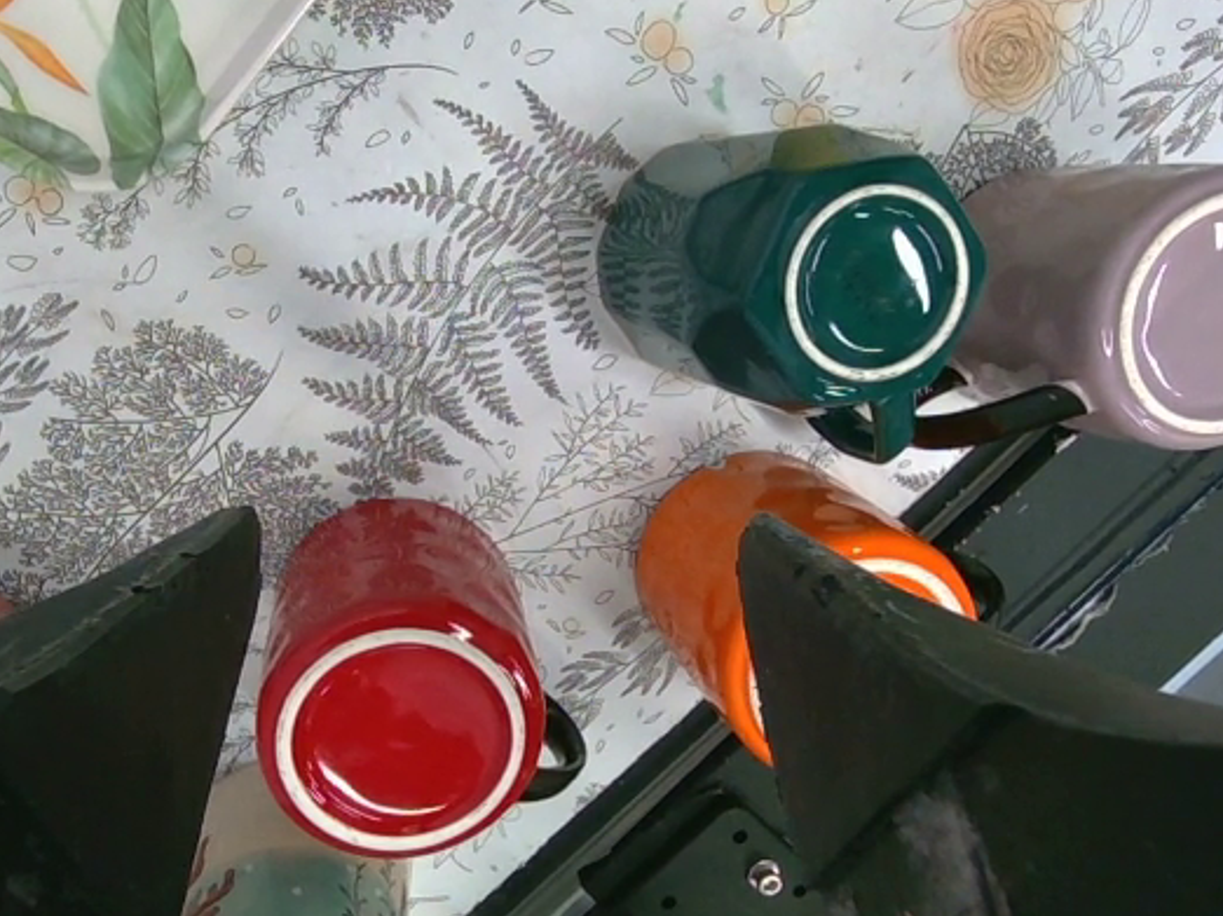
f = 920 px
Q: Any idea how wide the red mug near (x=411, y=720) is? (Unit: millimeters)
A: It measures about 80 mm.
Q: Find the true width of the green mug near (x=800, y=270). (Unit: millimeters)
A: About 70 mm across.
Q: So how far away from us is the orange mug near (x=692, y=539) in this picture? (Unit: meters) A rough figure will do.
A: It's about 0.31 m away.
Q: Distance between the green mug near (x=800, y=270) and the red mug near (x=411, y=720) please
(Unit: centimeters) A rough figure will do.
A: Around 16 cm.
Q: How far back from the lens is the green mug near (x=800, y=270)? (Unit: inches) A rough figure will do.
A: The depth is 8 in.
